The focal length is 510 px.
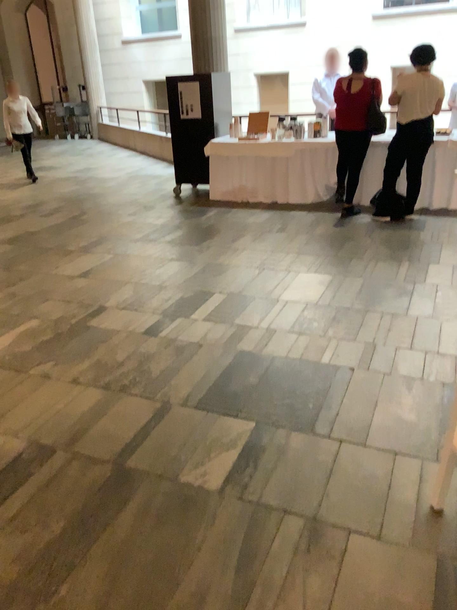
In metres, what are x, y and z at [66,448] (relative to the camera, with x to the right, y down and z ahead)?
(-0.72, 0.64, 2.24)

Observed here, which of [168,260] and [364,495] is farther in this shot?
[168,260]

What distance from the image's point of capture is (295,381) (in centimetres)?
263

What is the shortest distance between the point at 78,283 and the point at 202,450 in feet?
7.72

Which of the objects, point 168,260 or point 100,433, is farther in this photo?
point 168,260

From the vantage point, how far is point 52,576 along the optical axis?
1.66 meters

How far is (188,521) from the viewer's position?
1834 mm

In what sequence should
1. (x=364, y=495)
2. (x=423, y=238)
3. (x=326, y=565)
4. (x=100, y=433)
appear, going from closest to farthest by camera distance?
(x=326, y=565)
(x=364, y=495)
(x=100, y=433)
(x=423, y=238)

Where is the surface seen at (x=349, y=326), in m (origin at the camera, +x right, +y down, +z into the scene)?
(0.75, 0.15, 3.17)

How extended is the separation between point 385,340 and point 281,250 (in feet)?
6.19

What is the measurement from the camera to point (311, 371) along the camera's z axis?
2.71 meters

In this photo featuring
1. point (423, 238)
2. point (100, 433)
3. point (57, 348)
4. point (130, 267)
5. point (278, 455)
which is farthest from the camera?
point (423, 238)

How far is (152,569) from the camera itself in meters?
1.66

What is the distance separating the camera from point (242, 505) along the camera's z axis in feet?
6.20

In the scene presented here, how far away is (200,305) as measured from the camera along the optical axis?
11.8 feet

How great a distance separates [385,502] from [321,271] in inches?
96.2

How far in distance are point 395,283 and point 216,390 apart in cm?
186

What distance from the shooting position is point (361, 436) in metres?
2.21

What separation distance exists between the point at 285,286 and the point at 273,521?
2.25m

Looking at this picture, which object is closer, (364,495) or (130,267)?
(364,495)

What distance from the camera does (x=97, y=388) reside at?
2.67m

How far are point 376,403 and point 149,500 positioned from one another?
1152 mm

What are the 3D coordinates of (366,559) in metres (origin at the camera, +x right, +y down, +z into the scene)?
(0.45, 0.84, 1.65)
